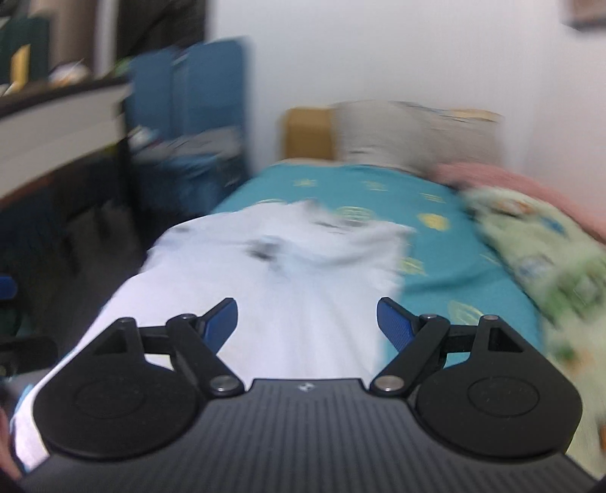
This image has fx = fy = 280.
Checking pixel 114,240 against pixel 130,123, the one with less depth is pixel 130,123.
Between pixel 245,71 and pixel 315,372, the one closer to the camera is pixel 315,372.
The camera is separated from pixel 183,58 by 111 centimeters.
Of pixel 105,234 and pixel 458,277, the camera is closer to pixel 458,277.
